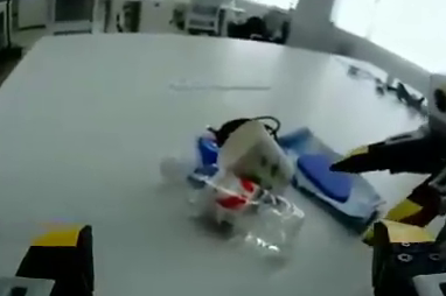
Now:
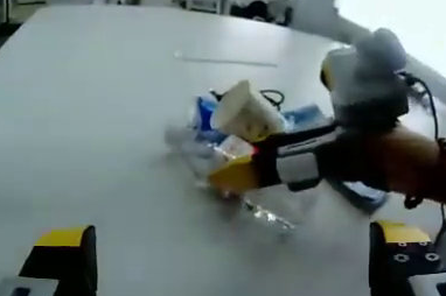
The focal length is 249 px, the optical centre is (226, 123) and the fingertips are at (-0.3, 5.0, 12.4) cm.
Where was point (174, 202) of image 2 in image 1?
[172, 227]
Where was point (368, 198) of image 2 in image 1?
[357, 217]
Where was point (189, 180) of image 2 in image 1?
[184, 207]
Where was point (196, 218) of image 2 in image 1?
[193, 241]
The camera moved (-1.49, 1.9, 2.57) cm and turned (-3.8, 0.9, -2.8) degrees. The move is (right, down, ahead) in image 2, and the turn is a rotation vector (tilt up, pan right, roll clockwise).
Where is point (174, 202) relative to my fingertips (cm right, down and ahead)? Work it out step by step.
Same point in image 1: (172, 227)
Lens distortion: too large to triangulate
Depth by eye ≈ 23.6 cm
Right of the camera ≈ -5.2 cm
Down from the camera ≈ 7.9 cm
Offset = (right, down, depth) − fingertips = (-5.2, 7.9, 23.6) − (-0.3, 5.0, 12.4) = (-4.9, 2.9, 11.2) cm
Between the fingers? no
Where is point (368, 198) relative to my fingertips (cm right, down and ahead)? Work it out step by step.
Same point in image 1: (357, 217)
Lens distortion: too large to triangulate
Depth by eye ≈ 27.6 cm
Right of the camera ≈ 18.6 cm
Down from the camera ≈ 9.9 cm
Offset = (right, down, depth) − fingertips = (18.6, 9.9, 27.6) − (-0.3, 5.0, 12.4) = (18.9, 4.9, 15.2) cm
Between the fingers? no
